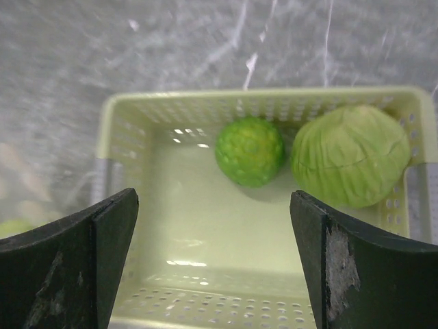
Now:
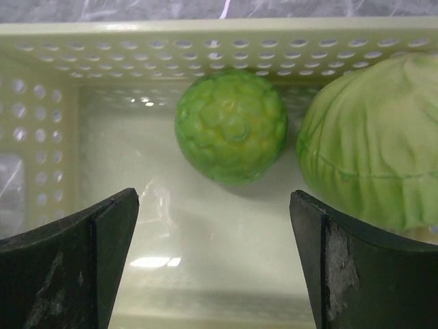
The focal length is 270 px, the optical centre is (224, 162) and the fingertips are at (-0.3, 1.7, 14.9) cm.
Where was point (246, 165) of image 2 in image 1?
[257, 168]
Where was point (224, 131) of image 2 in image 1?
[244, 148]
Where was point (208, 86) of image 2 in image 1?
[235, 125]
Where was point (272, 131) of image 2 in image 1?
[272, 149]
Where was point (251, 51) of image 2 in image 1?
[260, 105]
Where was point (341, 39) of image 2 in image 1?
[310, 98]
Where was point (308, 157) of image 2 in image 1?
[294, 164]
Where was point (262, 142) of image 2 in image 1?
[266, 155]
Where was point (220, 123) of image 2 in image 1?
[241, 144]
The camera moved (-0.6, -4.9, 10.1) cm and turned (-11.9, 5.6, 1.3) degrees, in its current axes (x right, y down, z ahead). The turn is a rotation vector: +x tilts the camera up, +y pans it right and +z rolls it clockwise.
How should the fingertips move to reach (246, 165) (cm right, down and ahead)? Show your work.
Same point in image 1: (257, 168)
Lens distortion: small
Without the rotation = (257, 168) rotated by (11.9, -5.6, -1.3) degrees = (230, 111)
Shift in y = 111 − 165 = -54 px
Pixels from centre = 111 − 162 = -51 px
Depth = (focal length × move down − pixels from centre × move ahead) / shift = (270 × (-4.9) − (-51) × 10.1) / (-54) = (-1323 − (-515.1)) / (-54) = -807.9 / (-54) = 15.0 cm
Right of the camera = (x − centre x) × depth / focal length = (246 − 224) × 15.0 / 270 = 1.2 cm
Down from the camera = (y − centre y) × depth / focal length = (165 − 162) × 15.0 / 270 = 0.2 cm
From the fingertips = (right, down, depth) − fingertips = (1.2, 0.2, 15.0) − (-0.3, 1.7, 14.9) = (1.5, -1.5, 0.1) cm
Between the fingers? maybe
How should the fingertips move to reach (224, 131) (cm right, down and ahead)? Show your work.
Same point in image 1: (244, 148)
Lens distortion: small
Without the rotation = (244, 148) rotated by (11.9, -5.6, -1.3) degrees = (217, 90)
Shift in y = 90 − 131 = -41 px
Pixels from centre = 90 − 162 = -72 px
Depth = (focal length × move down − pixels from centre × move ahead) / shift = (270 × (-4.9) − (-72) × 10.1) / (-41) = (-1323 − (-727.2)) / (-41) = -595.8 / (-41) = 14.5 cm
Right of the camera = (x − centre x) × depth / focal length = (224 − 224) × 14.5 / 270 = 0.0 cm
Down from the camera = (y − centre y) × depth / focal length = (131 − 162) × 14.5 / 270 = -1.7 cm
From the fingertips = (right, down, depth) − fingertips = (0.0, -1.7, 14.5) − (-0.3, 1.7, 14.9) = (0.3, -3.4, -0.4) cm
Between the fingers? no
